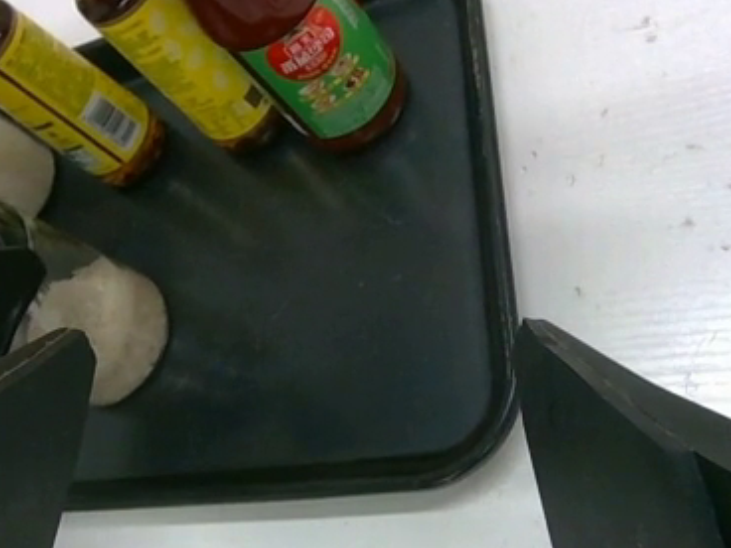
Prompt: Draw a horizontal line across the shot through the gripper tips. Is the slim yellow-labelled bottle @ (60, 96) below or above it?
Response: Above

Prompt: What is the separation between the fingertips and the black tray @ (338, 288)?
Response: Roughly 17.1cm

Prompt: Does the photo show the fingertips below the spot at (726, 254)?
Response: Yes

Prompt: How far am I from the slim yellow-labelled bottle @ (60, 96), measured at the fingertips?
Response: Roughly 23.5cm

